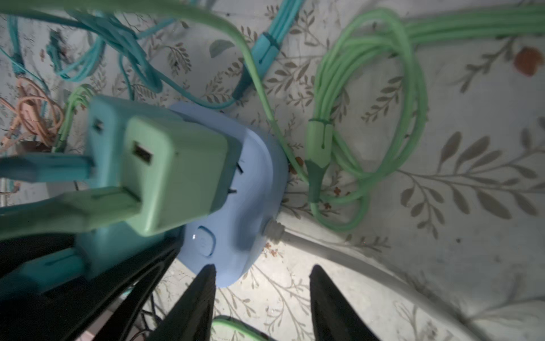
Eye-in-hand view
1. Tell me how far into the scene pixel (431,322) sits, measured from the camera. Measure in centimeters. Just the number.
9.5
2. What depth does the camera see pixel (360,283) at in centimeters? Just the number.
10.9
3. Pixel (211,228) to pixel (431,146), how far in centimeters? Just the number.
12.4
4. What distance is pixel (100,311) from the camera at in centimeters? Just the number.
8.5
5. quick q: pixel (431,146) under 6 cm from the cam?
no
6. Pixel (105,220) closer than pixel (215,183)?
yes
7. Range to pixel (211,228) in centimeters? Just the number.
11.7
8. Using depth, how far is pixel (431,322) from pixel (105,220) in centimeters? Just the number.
15.0
